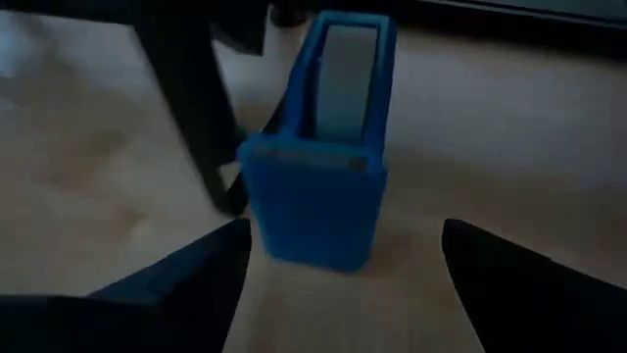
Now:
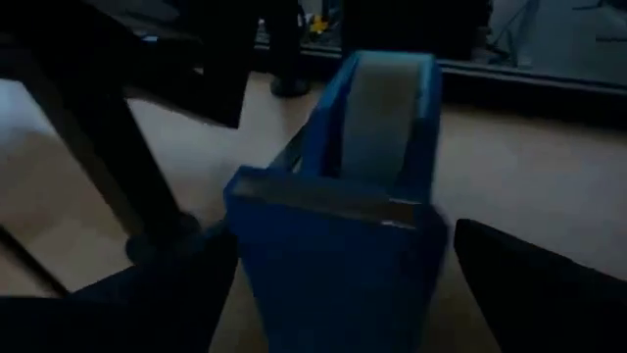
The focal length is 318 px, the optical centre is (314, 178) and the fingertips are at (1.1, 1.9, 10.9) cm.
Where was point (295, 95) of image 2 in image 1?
[293, 25]
